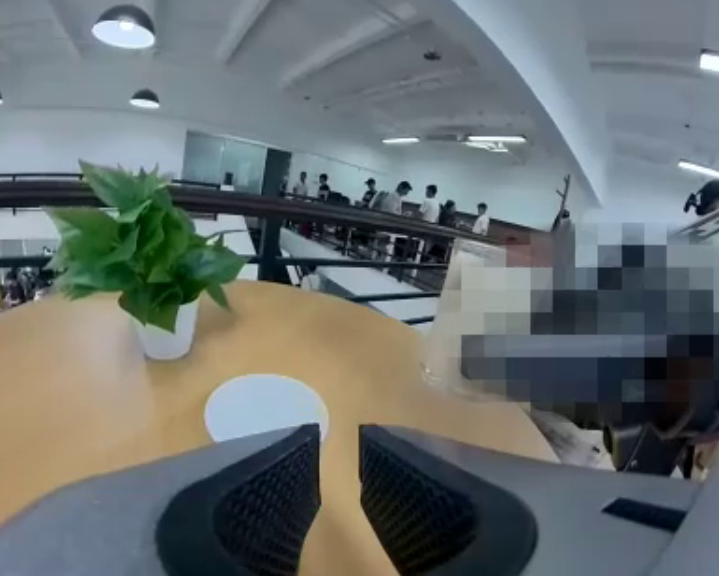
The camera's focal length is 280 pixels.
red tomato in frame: no
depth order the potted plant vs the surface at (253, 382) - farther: the surface at (253, 382)
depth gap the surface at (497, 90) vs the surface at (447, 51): 55cm
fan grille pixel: not visible
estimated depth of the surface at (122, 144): 381cm
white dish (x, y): (266, 410)
